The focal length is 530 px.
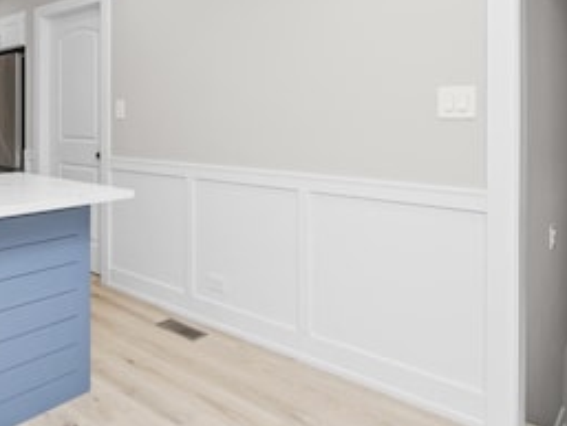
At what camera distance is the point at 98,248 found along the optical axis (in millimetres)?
3946

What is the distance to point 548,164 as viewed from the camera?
3431mm

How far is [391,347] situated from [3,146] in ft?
11.4

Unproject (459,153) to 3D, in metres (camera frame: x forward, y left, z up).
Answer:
(2.47, -0.66, 0.27)

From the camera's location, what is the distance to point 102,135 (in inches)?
146

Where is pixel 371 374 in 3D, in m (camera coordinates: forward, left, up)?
(2.83, -0.33, -0.70)

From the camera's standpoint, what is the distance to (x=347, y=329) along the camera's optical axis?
2.87 metres

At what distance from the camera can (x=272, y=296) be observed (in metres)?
3.08

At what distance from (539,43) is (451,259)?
1401mm

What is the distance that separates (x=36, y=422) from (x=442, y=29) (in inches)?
91.3

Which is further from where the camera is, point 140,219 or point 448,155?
point 140,219

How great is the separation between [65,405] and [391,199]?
5.55ft

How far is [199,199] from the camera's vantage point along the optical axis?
3.29m

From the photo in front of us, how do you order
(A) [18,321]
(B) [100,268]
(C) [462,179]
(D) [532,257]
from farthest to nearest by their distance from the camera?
1. (B) [100,268]
2. (D) [532,257]
3. (C) [462,179]
4. (A) [18,321]

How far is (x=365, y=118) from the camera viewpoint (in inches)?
104

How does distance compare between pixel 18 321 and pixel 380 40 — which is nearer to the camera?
pixel 18 321

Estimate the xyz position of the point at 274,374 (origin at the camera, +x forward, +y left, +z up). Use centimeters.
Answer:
(286, 10, -76)

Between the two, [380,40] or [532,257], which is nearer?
[380,40]

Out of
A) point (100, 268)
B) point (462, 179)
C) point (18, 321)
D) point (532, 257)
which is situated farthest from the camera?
point (100, 268)

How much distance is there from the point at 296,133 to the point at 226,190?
0.57m

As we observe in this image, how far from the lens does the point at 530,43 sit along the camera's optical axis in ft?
9.82

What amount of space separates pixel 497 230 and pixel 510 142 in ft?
1.13

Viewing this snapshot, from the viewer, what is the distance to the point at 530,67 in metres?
3.02
